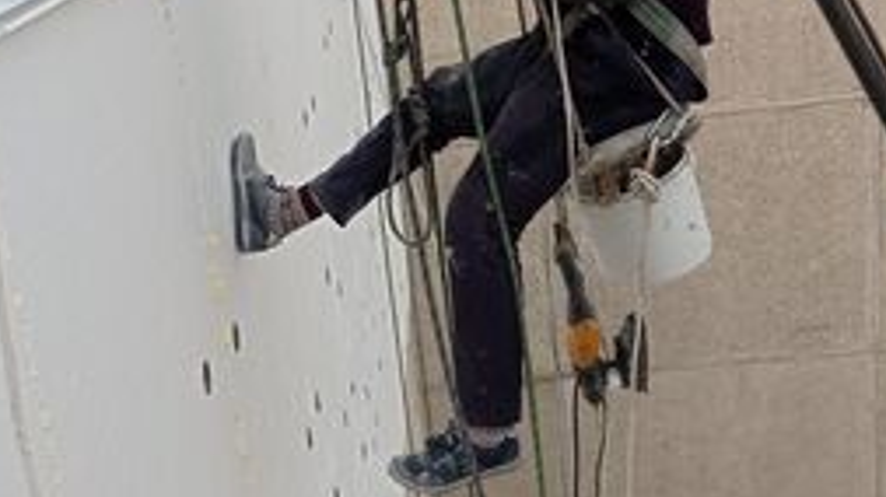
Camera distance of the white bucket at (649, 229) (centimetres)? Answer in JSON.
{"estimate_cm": 432.2}

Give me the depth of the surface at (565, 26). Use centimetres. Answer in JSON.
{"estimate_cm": 426.3}

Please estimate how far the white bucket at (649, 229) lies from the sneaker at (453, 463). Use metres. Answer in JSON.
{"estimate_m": 0.691}

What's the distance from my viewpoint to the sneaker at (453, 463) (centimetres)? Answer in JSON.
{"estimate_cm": 454.6}

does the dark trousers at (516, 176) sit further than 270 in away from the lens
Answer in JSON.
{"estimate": false}

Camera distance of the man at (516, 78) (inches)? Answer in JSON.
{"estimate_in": 171.3}

